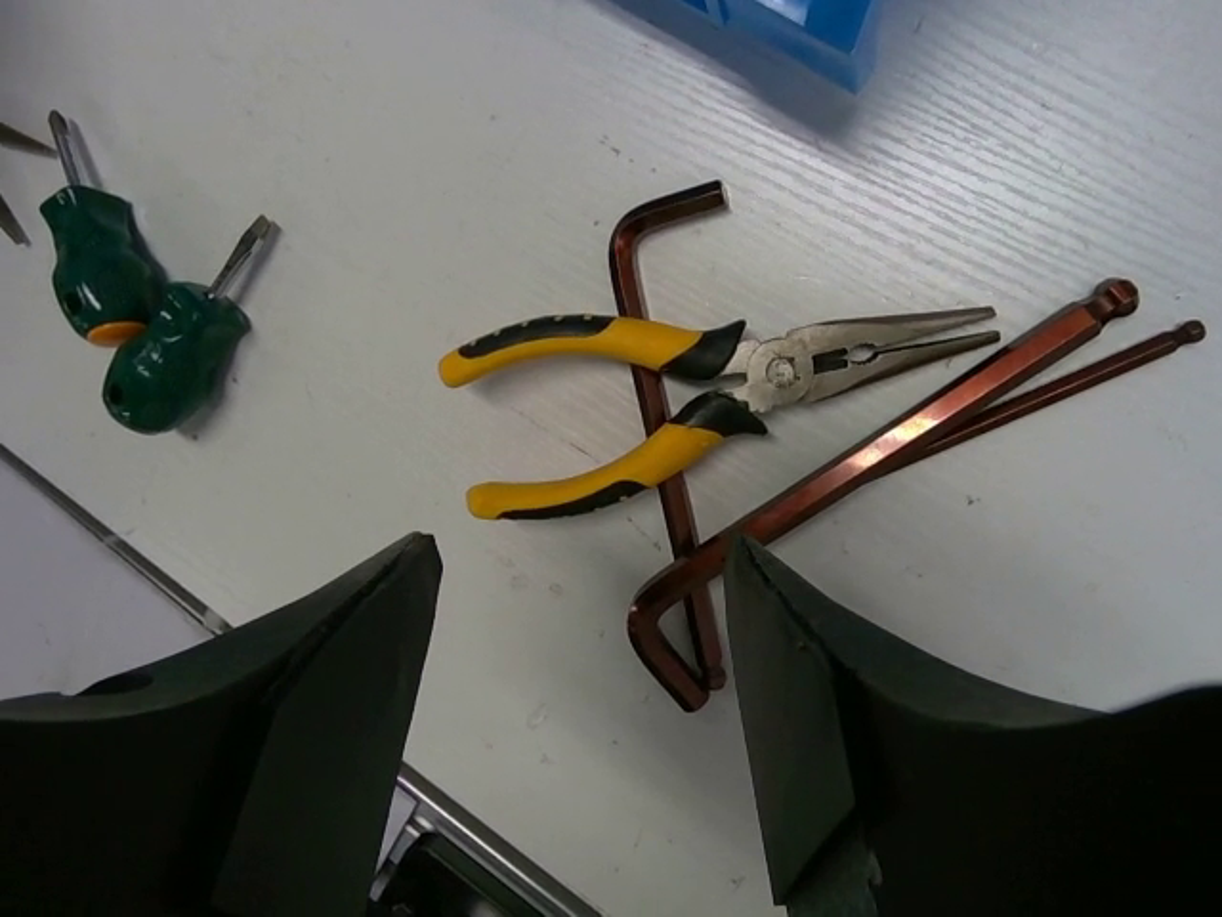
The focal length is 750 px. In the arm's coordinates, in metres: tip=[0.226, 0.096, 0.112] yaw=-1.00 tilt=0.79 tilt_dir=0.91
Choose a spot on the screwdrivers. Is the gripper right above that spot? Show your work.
Screwdrivers: at (98, 270)
Where the gripper would land: (690, 476)
Offset right in the picture ≈ -0.223 m
Offset up in the picture ≈ 0.069 m
Picture right, in the arm's axes = (cos(yaw), sin(yaw)) = (cos(-1.00), sin(-1.00)) = (0.540, -0.841)
Picture up, in the arm's axes = (-sin(yaw), cos(yaw)) = (0.841, 0.540)
Move = offset right × picture right + offset up × picture up = -0.223 × (0.540, -0.841) + 0.069 × (0.841, 0.540) = (-0.062, 0.225) m
Target = tip + move = (0.226, 0.096) + (-0.062, 0.225) = (0.164, 0.321) m
Distance to move = √((-0.062)² + 0.225²) = 0.233 m
Lined up (within 0.02 m)? 0.233 ≥ 0.02, so no
